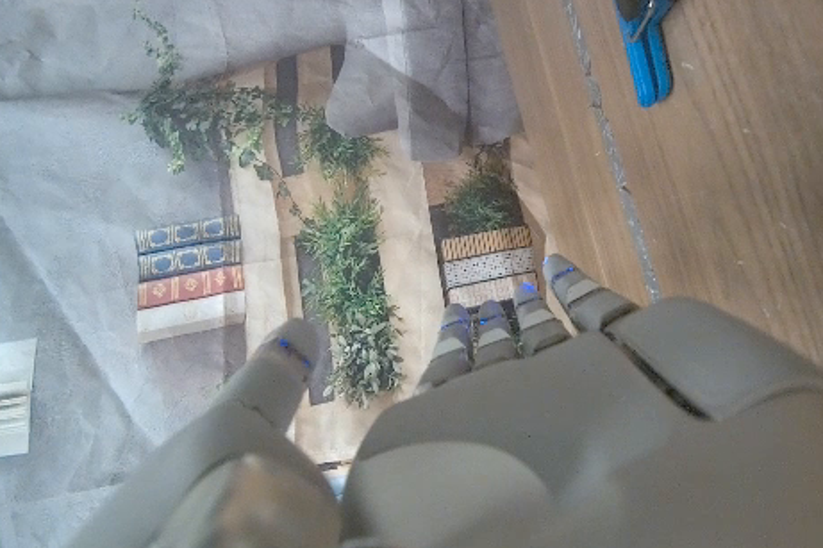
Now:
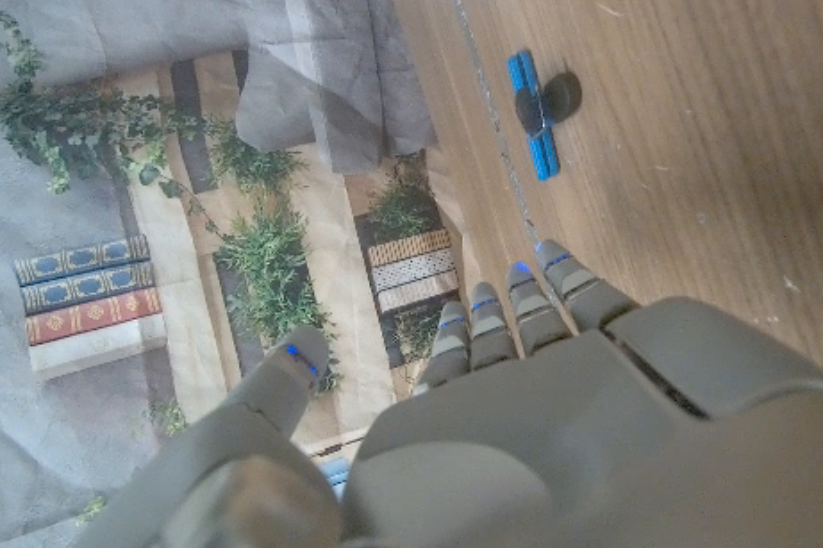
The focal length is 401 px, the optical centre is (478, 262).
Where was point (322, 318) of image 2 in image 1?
[389, 311]
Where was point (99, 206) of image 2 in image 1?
[204, 186]
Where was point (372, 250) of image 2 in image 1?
[445, 243]
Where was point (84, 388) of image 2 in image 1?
[174, 354]
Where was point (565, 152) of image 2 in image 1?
[679, 51]
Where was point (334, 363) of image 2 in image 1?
[398, 361]
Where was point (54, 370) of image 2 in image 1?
[152, 334]
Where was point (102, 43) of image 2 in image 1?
[226, 45]
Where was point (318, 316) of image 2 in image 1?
[386, 309]
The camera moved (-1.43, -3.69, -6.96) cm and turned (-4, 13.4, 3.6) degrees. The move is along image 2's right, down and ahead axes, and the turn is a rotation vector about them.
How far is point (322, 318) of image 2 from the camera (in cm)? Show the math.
Same point in image 1: (389, 311)
Lens distortion: small
With the camera's turn undone = (389, 311) rotated by (4, -13.4, -3.6) degrees = (287, 295)
Parallax in x = 287 - 322 = -35 px
Pixels from centre = 287 - 478 = -191 px
Depth = (focal length * move right - pixels from centre * move ahead) / parallax = (401 * (-1.43) - (-191) * (-6.96)) / (-35) = (-573.43 - 1329.36) / (-35) = -1902.79 / (-35) = 54.4 cm
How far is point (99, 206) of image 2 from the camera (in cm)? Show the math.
Same point in image 1: (204, 186)
Lens distortion: small
With the camera's turn undone = (204, 186) rotated by (4, -13.4, -3.6) degrees = (23, 160)
Parallax in x = 23 - 99 = -76 px
Pixels from centre = 23 - 478 = -455 px
Depth = (focal length * move right - pixels from centre * move ahead) / parallax = (401 * (-1.43) - (-455) * (-6.96)) / (-76) = (-573.43 - 3166.8) / (-76) = -3740.23 / (-76) = 49.2 cm
